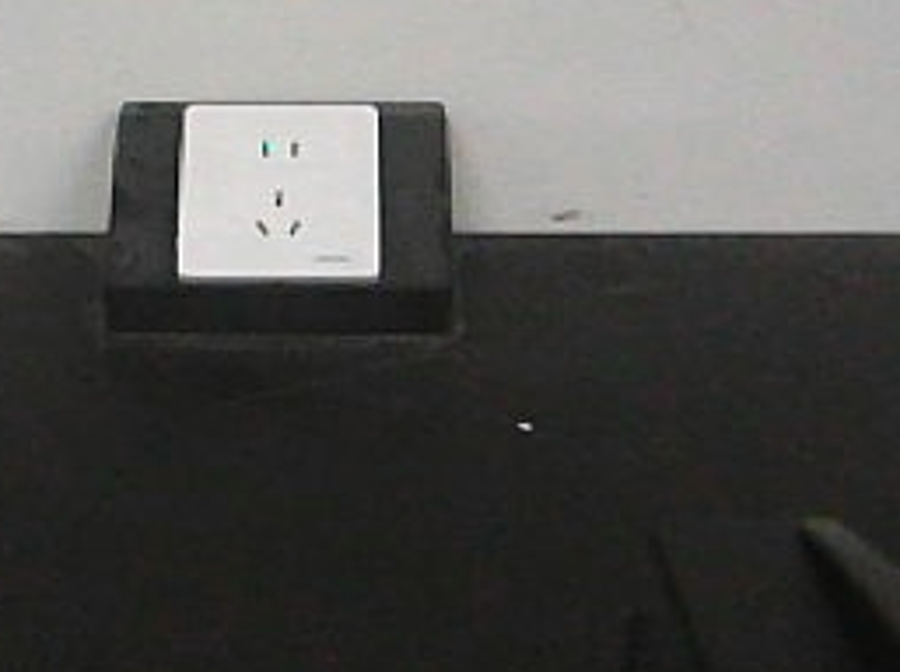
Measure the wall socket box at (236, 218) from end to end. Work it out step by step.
Actual size: about 14.4 cm
Edges: (113, 218), (449, 218)
Apparent size = 449 - 113 = 336 px
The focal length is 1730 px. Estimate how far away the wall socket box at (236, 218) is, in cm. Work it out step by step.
Distance from the camera = focal length * actual size / apparent size = 1730 * 14.4 / 336 = 74.1 cm
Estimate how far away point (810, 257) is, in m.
0.780
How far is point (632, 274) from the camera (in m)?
0.771
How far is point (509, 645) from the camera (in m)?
0.566
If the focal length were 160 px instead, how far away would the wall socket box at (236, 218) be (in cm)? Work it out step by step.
Distance from the camera = focal length * actual size / apparent size = 160 * 14.4 / 336 = 6.9 cm
